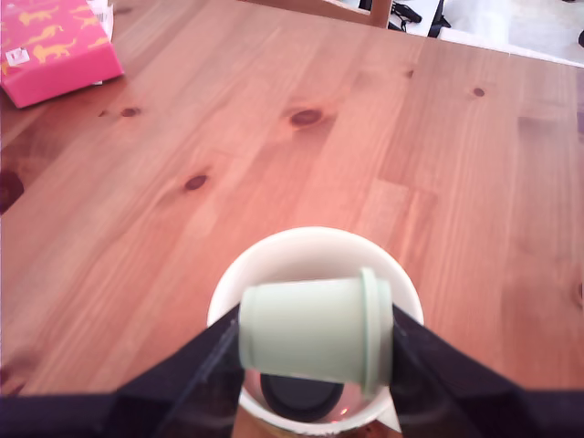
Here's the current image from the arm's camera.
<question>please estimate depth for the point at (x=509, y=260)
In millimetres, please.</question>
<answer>roughly 262 mm</answer>
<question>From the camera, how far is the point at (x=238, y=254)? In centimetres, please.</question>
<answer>roughly 26.4 cm</answer>
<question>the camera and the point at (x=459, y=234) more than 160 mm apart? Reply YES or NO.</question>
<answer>YES</answer>
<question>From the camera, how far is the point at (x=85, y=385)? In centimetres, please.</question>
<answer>roughly 21.8 cm</answer>
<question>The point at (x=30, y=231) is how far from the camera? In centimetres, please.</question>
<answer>roughly 27.3 cm</answer>
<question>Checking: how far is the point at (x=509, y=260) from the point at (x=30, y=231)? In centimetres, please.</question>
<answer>roughly 31.1 cm</answer>
